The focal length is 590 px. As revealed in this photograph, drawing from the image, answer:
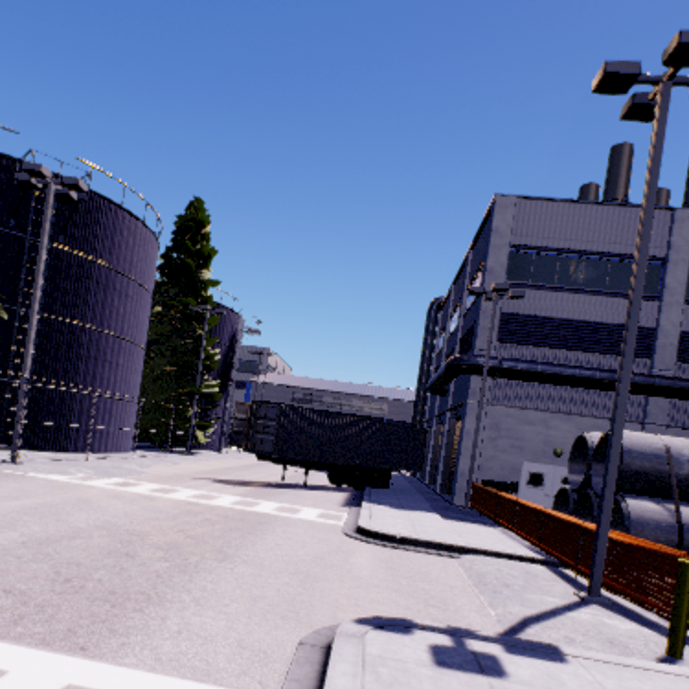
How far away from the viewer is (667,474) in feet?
53.3

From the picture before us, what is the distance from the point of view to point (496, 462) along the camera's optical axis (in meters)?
28.5

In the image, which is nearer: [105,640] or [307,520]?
[105,640]

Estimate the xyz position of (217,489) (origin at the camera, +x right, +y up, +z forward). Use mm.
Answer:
(-4823, -5578, 21264)

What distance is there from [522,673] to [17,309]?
80.8 ft

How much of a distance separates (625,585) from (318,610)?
6668mm

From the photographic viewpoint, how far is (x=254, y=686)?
16.8ft

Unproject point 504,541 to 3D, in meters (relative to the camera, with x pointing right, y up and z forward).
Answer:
(4.52, -5.72, 16.57)

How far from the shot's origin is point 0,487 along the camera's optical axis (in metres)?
14.3

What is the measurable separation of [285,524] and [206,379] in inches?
1327

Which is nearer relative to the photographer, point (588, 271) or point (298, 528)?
point (298, 528)

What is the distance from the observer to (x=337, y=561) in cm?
1150

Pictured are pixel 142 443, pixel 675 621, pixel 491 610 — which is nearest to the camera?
pixel 675 621

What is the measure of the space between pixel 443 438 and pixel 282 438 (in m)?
14.0

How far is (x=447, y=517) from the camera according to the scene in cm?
2227

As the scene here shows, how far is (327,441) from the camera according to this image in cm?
2778

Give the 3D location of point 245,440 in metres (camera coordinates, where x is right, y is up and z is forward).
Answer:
(-4.70, -4.62, 26.78)

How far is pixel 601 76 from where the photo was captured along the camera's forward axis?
12.5m

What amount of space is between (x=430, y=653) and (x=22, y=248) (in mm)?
25063

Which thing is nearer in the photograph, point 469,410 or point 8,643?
point 8,643

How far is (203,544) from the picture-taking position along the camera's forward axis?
11.1 m

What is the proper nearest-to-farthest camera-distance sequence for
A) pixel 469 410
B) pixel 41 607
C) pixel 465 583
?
pixel 41 607, pixel 465 583, pixel 469 410

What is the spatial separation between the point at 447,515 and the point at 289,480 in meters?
10.3
